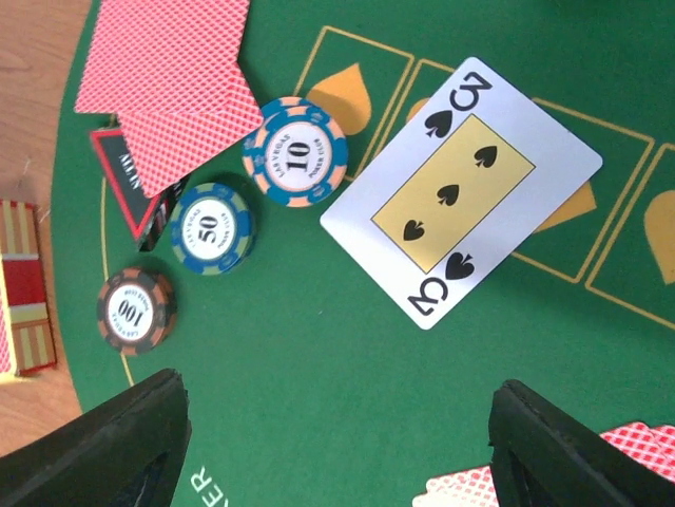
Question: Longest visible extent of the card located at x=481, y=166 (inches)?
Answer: ~3.5 in

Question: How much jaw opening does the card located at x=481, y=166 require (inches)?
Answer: ~2.5 in

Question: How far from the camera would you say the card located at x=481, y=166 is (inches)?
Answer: ~6.1 in

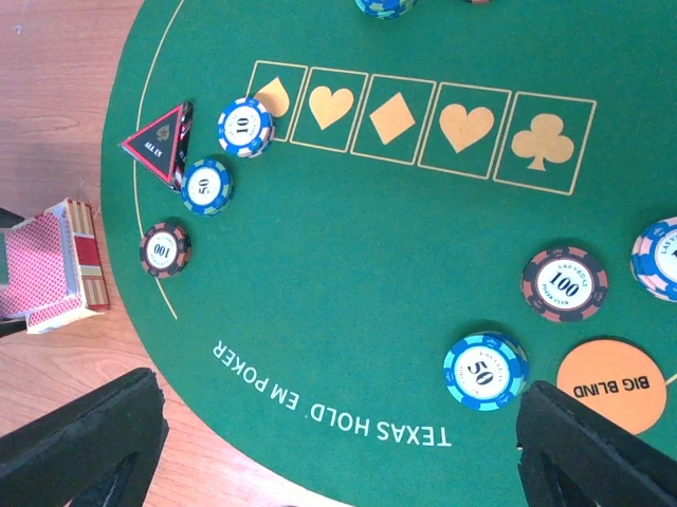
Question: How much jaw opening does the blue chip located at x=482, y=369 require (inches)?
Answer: ~1.6 in

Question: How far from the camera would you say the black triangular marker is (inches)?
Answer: ~12.1 in

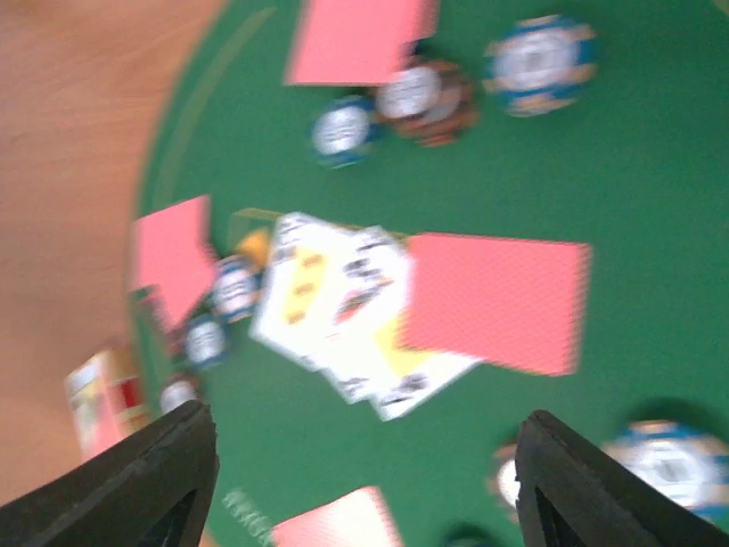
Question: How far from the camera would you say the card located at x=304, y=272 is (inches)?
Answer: ~11.5 in

